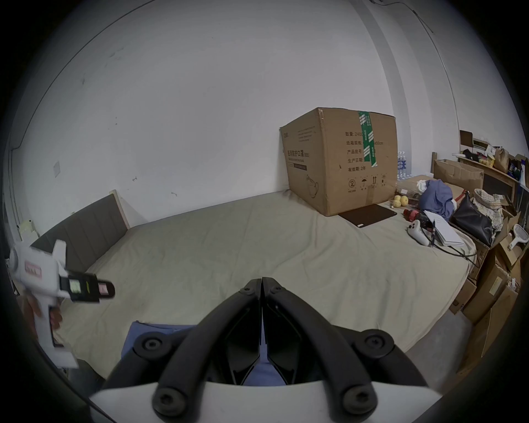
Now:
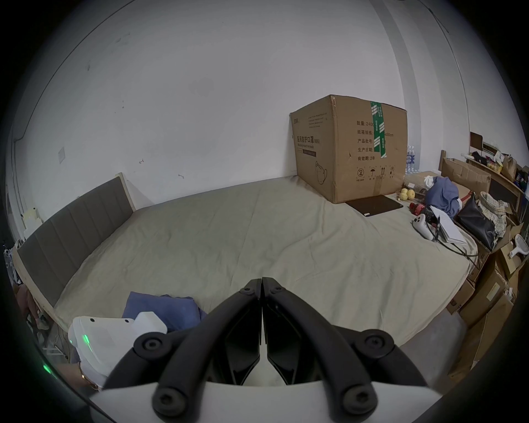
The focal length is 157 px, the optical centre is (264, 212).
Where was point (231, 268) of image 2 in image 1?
[224, 287]
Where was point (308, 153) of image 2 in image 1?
[298, 167]
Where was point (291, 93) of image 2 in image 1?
[280, 108]
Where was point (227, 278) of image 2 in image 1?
[220, 297]
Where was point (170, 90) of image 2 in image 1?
[162, 107]
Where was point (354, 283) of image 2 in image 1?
[349, 298]
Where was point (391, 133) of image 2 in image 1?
[381, 141]
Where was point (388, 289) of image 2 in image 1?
[385, 300]
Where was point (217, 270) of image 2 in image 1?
[210, 290]
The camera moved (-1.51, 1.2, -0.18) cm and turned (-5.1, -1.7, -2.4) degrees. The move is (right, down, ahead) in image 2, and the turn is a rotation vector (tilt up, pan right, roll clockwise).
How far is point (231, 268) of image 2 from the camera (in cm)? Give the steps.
Match in image 1: (224, 287)
Lens distortion: too large to triangulate
Depth ≈ 43.2 cm
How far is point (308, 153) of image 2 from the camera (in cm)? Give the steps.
Match in image 1: (298, 167)
Lens distortion: small
Without the rotation = (298, 167) rotated by (5.1, 1.7, 2.4) degrees = (306, 153)
Disparity in x = 306 - 308 = -2 px, too small to triangulate
Depth ≈ 91.0 cm
